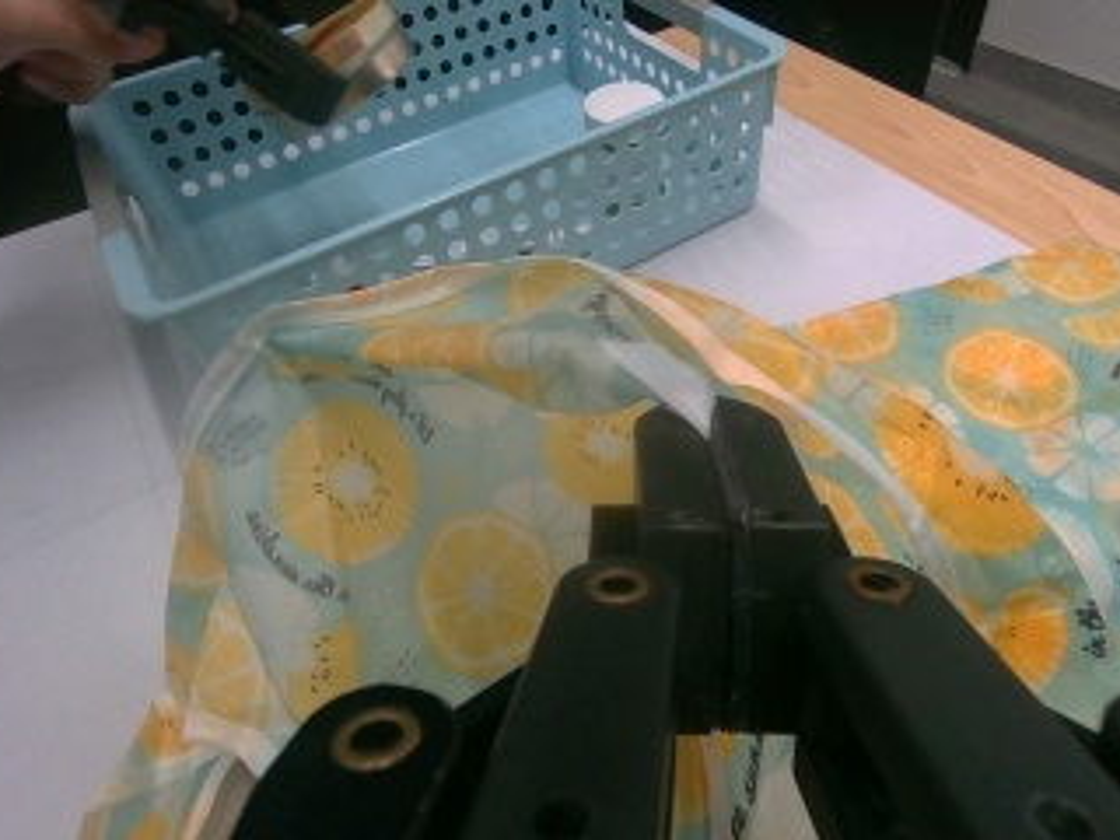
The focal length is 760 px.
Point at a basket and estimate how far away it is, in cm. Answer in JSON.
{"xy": [260, 211], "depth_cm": 43.8}
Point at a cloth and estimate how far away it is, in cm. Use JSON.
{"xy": [1062, 446], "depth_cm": 28.4}
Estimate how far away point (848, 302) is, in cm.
35.0
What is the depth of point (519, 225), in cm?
32.2
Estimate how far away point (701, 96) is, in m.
0.329
